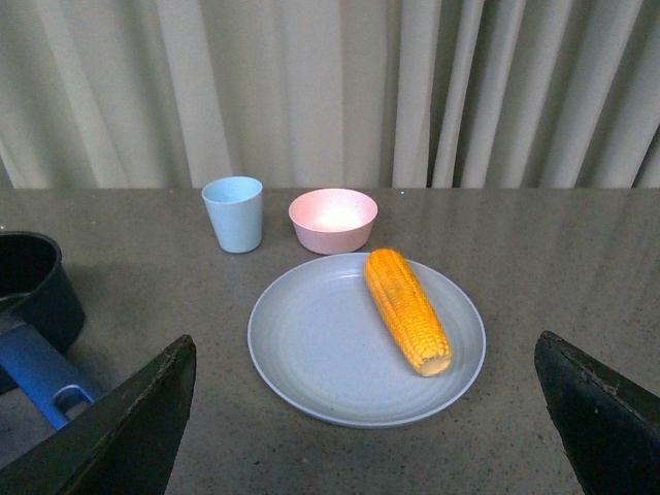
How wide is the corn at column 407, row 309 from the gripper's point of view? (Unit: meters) 0.048 m
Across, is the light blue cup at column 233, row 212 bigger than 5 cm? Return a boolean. True
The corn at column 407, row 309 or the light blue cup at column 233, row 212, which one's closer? The corn
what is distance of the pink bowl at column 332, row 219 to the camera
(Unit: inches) 23.9 in
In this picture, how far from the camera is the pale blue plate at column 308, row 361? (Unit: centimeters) 39.1 cm
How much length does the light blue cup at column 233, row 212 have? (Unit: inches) 4.1 in
